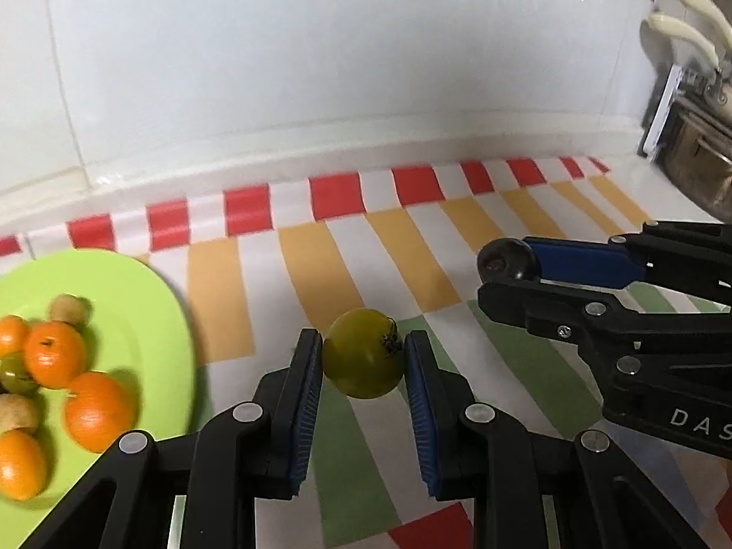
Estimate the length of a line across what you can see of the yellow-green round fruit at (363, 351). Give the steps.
Physical span ≈ 3.1 cm
Opposite edges: (363, 308), (363, 399)
Apparent span = 399 - 308 = 91 px
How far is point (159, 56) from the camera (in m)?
0.215
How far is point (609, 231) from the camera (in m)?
0.321
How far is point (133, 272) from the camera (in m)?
0.217
